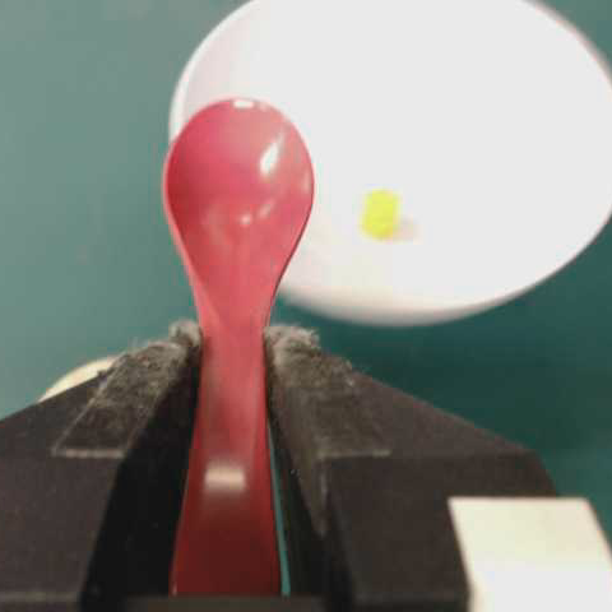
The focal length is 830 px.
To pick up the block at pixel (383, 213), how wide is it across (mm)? 14 mm
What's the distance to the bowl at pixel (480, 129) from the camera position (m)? 0.333 m
